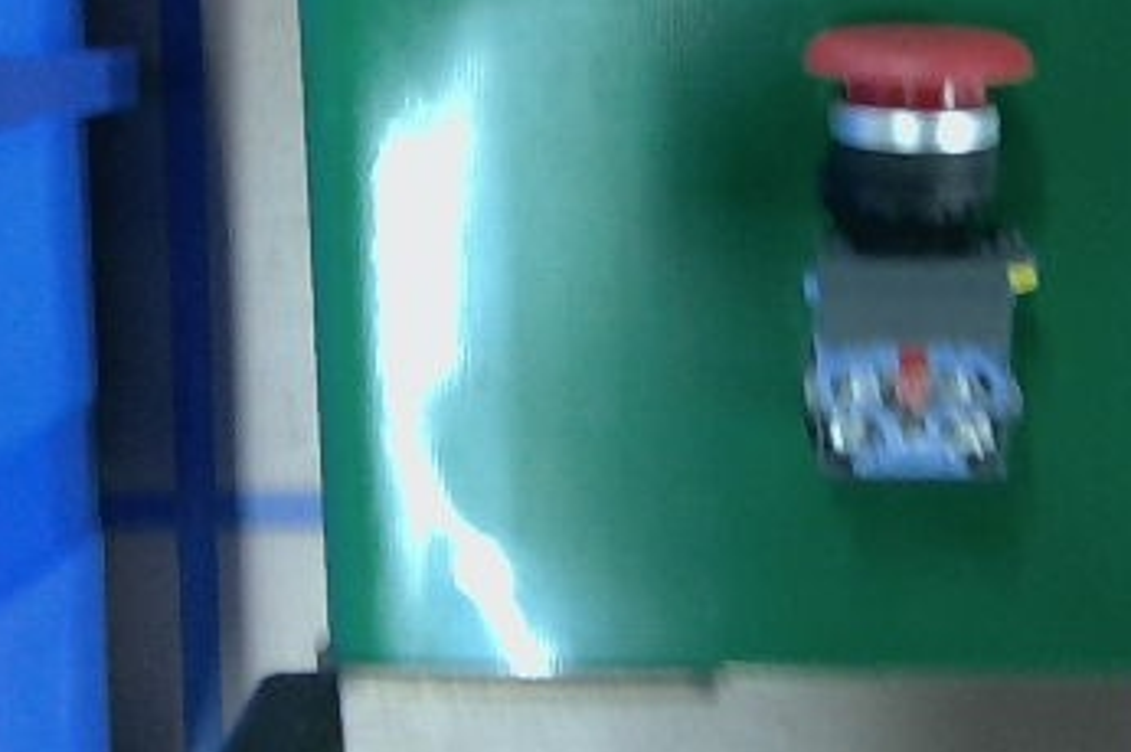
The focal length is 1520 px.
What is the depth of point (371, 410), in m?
0.295
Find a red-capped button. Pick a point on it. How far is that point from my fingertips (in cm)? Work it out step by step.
Where the fingertips would meet: at (819, 700), depth ~ 16.0 cm
Red-capped button: at (894, 67), depth ~ 27.4 cm
Ahead = object depth - fingertip depth = 27.4 - 16.0 = 11.4 cm
Right of the fingertips ~ 2.2 cm
Down from the fingertips ~ -7.4 cm
Straight-line distance = sqrt(ahead**2 + right**2 + down**2) = sqrt(11.4**2 + 2.2**2 + (-7.4)**2) = 13.8 cm
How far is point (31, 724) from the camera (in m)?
0.335
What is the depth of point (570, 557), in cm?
29.6
